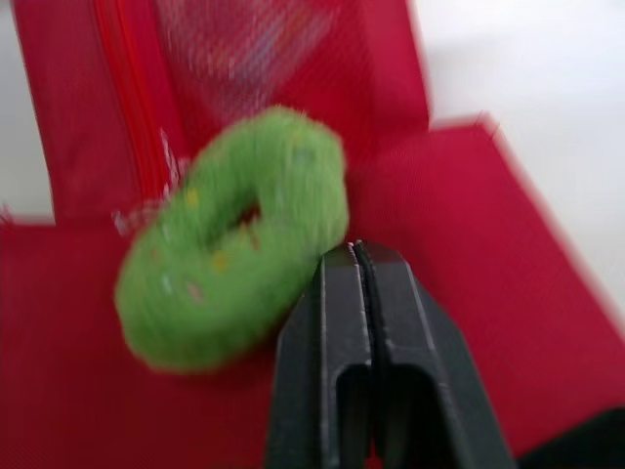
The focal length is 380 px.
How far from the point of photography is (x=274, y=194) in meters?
0.093

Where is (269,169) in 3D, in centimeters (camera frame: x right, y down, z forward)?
(-1.2, -1.7, 9.7)

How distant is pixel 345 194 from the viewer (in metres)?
0.099

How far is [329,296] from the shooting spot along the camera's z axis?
65 mm

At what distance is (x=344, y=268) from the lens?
0.073 m

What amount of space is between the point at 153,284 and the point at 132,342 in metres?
0.013

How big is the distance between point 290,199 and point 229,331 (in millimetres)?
33

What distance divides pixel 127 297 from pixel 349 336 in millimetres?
55

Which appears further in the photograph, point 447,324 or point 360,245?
point 360,245

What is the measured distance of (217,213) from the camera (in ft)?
0.330

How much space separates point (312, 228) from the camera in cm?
8.7

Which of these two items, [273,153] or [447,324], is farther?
[273,153]

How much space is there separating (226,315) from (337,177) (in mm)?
44

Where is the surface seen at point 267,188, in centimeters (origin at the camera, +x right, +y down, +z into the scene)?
(-1.2, -1.2, 9.6)

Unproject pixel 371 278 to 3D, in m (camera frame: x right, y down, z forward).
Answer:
(0.010, 0.008, 0.069)

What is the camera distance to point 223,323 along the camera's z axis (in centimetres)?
7.9

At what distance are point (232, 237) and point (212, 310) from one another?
19 millimetres

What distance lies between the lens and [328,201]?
9.2cm

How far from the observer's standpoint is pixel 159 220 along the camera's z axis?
0.099 meters
